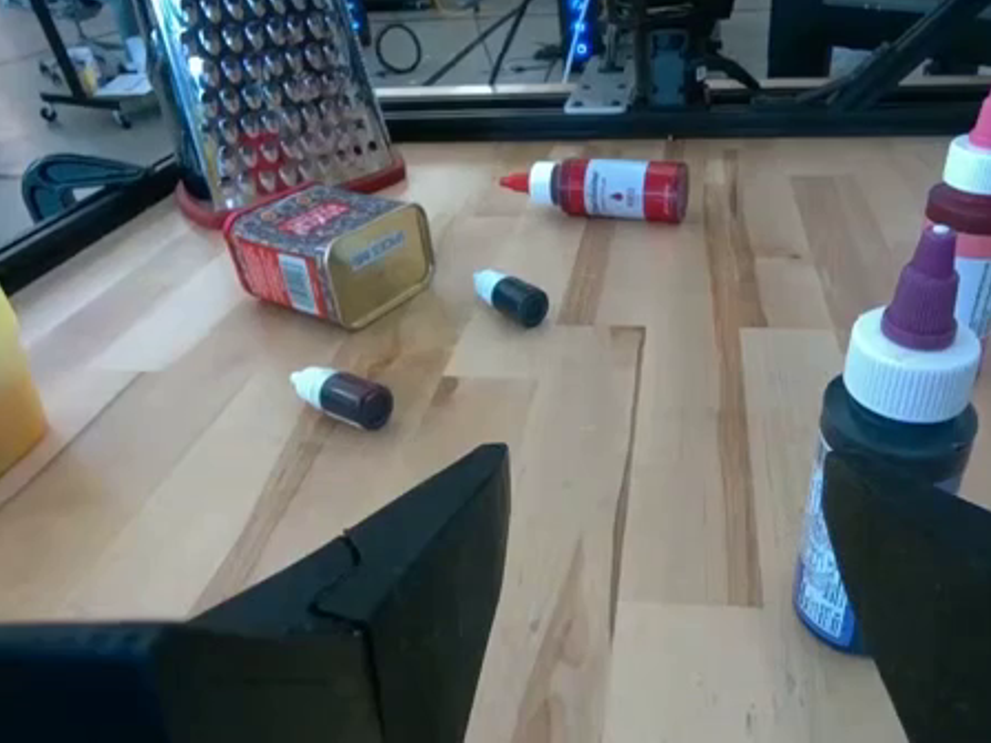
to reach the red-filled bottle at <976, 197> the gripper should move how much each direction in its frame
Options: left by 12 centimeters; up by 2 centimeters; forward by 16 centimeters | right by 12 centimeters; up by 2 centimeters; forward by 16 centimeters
right by 12 centimeters; up by 2 centimeters; forward by 16 centimeters
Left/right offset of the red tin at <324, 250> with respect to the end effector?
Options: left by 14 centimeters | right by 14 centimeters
left by 14 centimeters
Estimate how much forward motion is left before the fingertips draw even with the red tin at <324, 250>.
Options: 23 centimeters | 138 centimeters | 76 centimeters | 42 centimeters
23 centimeters
